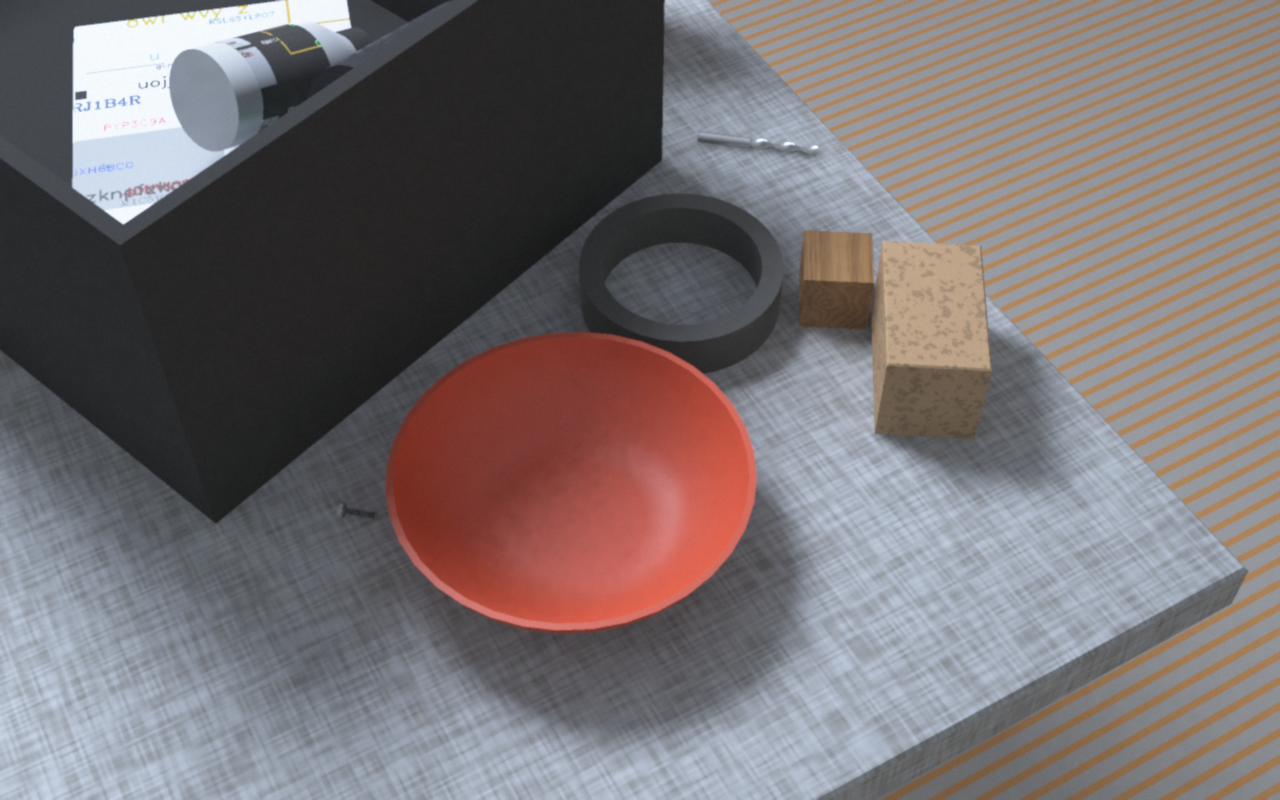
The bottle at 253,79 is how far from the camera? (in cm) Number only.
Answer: 76.5
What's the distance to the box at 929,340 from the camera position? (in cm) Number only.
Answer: 71.1
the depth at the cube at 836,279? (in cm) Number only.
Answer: 75.7
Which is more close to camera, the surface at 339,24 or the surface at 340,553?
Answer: surface at 340,553
